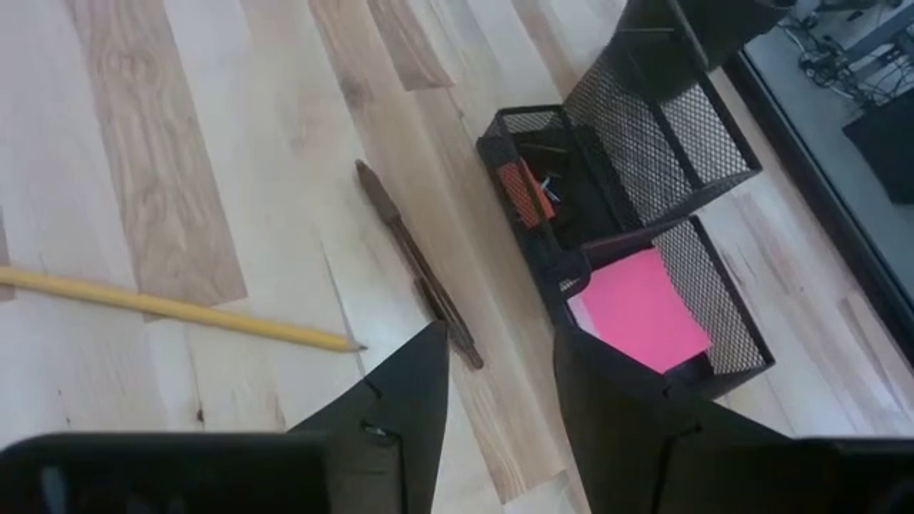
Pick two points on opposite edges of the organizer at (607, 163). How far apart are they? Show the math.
True size ≈ 12.7 cm
Opposite edges: (533, 273), (738, 183)
Size in pixels = √((738 - 533)² + (273 - 183)²) = 224 px
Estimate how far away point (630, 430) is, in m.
0.069
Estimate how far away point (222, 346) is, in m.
0.224
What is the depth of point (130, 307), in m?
0.216
